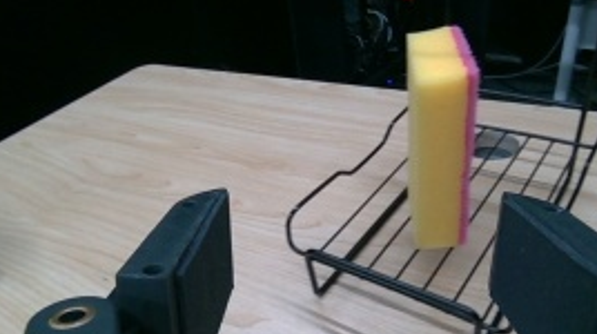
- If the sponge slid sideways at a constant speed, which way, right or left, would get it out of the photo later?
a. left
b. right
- a
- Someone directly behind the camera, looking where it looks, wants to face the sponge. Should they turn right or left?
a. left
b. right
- b
